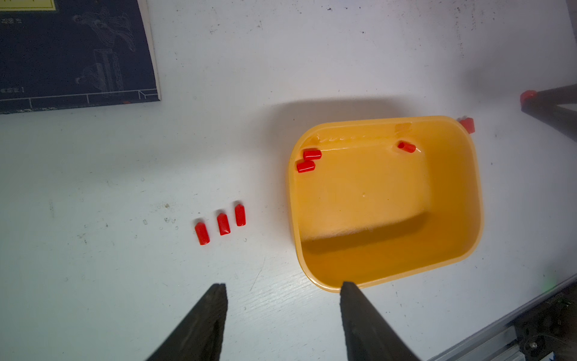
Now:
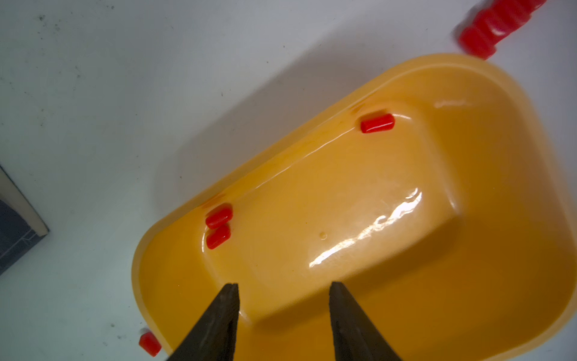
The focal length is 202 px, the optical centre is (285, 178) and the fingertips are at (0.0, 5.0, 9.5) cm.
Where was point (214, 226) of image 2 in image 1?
[305, 158]
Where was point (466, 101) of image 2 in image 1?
[452, 150]
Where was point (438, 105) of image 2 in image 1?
[436, 149]
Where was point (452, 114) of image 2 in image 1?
[441, 156]
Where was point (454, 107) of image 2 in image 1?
[445, 152]
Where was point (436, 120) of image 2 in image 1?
[431, 158]
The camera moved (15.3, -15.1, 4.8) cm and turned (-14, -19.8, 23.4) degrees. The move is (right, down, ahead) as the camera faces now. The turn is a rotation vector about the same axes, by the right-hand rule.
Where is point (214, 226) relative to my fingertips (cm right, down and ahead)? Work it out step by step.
In image 1: (305, 158)
Lens distortion: small
Corrected for the turn = (305, 158) rotated by (14, 19.8, -23.4) degrees = (360, 79)
Disparity in y = 79 − 226 = -147 px
Pixels from centre = 79 − 178 = -99 px
Depth = (focal length × move down − pixels from centre × move ahead) ÷ disparity = (202 × (-15.1) − (-99) × 4.8) ÷ (-147) = (-3050.2 − (-475.2)) ÷ (-147) = -2575 ÷ (-147) = 17.5 cm
Right of the camera ≈ -6.2 cm
Down from the camera ≈ 4.0 cm
Offset = (right, down, depth) − fingertips = (-6.2, 4.0, 17.5) − (0.0, 5.0, 9.5) = (-6.2, -1.0, 8.0) cm
Between the fingers? no
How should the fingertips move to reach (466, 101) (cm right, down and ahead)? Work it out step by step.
In image 1: (452, 150)
Lens distortion: small
Corrected for the turn = (452, 150) rotated by (14, 19.8, -23.4) degrees = (608, -68)
Disparity in y = -68 − 101 = -169 px
Pixels from centre = -68 − 178 = -246 px
Depth = (focal length × move down − pixels from centre × move ahead) ÷ disparity = (202 × (-15.1) − (-246) × 4.8) ÷ (-169) = (-3050.2 − (-1180.8)) ÷ (-169) = -1869.4 ÷ (-169) = 11.1 cm
Right of the camera ≈ 10.0 cm
Down from the camera ≈ -3.9 cm
Offset = (right, down, depth) − fingertips = (10.0, -3.9, 11.1) − (0.0, 5.0, 9.5) = (10.0, -8.9, 1.6) cm
Between the fingers? no
